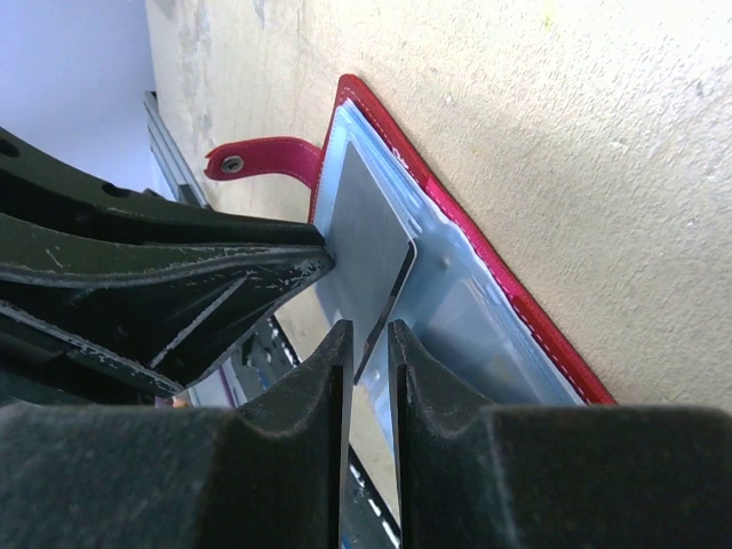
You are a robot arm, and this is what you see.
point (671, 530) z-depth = 1.1 in
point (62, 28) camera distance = 18.5 in
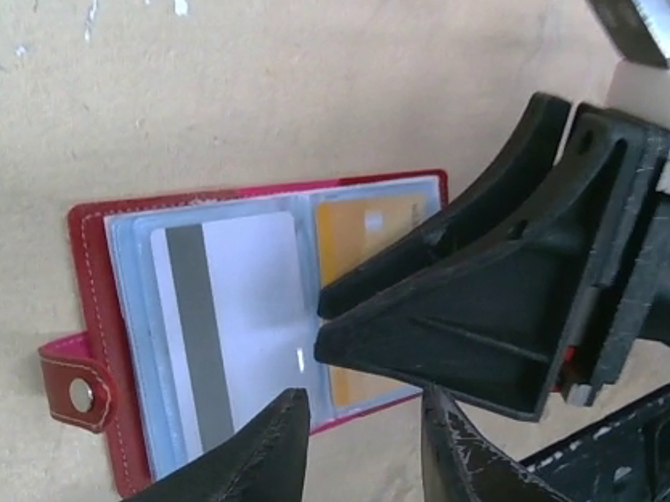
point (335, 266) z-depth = 10.0 in
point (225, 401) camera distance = 9.0 in
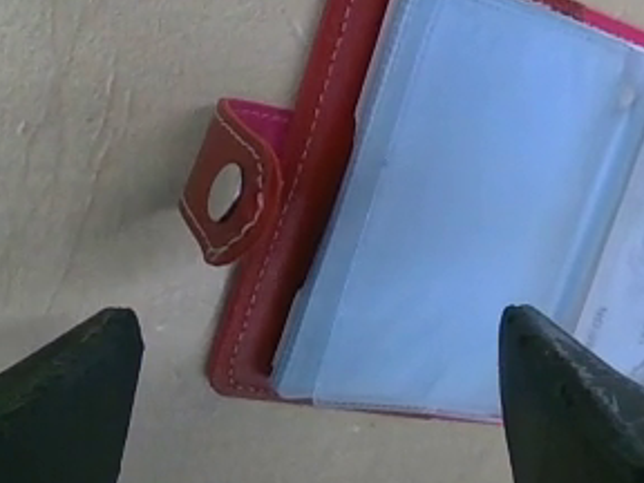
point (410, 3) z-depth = 6.6 in
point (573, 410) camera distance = 4.0 in
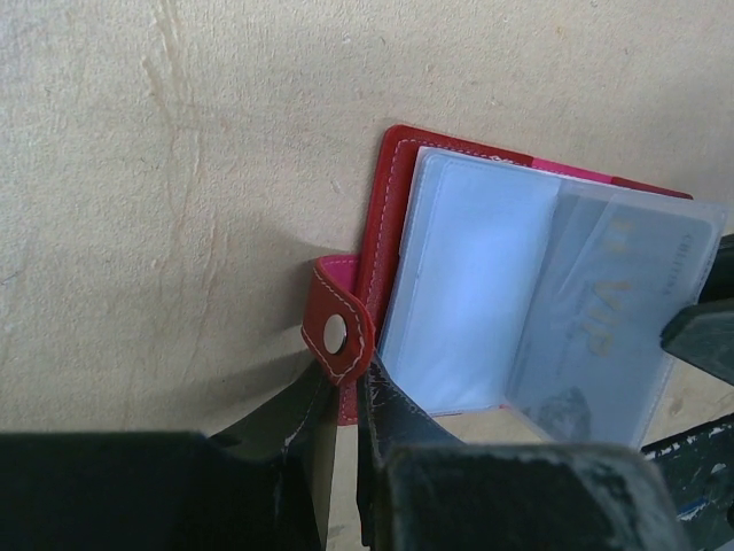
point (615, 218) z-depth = 5.6 in
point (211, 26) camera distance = 4.2 in
